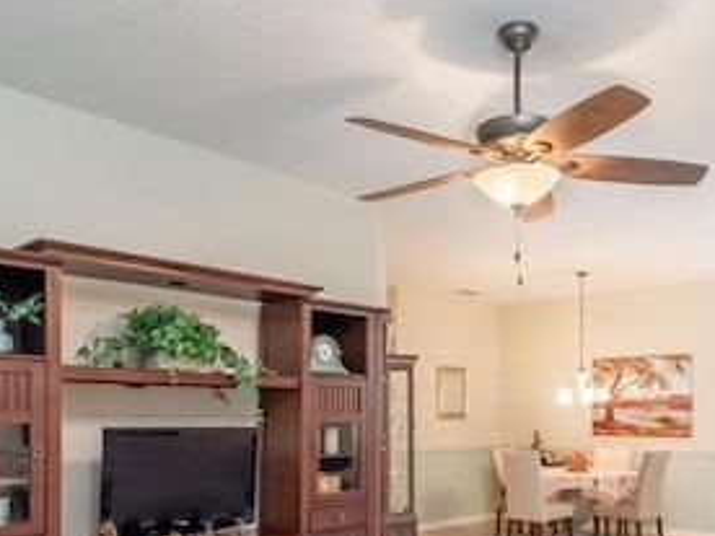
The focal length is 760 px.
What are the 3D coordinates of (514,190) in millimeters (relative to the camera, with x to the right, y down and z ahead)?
(615, -287, 2935)

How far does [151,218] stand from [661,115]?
2.71 meters

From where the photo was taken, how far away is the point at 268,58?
341 cm

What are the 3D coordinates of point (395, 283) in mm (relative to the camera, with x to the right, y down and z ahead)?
(443, 202, 8294)

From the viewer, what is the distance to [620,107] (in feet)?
8.23

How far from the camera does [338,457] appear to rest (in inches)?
178

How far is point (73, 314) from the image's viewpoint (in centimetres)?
405

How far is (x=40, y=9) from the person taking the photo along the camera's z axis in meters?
3.18

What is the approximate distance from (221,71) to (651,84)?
1.90 m

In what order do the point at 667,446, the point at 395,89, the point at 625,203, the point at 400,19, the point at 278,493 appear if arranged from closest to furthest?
the point at 400,19
the point at 395,89
the point at 278,493
the point at 625,203
the point at 667,446

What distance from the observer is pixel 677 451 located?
7.77 meters

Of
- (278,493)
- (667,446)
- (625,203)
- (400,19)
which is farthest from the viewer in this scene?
(667,446)

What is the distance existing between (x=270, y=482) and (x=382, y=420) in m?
0.79

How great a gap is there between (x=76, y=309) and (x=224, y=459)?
107 centimetres

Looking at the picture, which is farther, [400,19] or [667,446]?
[667,446]

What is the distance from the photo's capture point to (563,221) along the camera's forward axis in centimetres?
566

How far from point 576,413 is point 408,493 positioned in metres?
3.36

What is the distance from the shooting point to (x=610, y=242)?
6230 millimetres

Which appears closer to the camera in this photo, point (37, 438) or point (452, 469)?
point (37, 438)

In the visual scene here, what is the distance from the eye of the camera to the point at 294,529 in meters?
4.17

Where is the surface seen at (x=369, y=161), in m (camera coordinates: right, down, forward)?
(0.09, -0.59, 4.57)

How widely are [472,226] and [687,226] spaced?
65.6 inches

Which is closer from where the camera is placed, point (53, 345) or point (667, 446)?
point (53, 345)
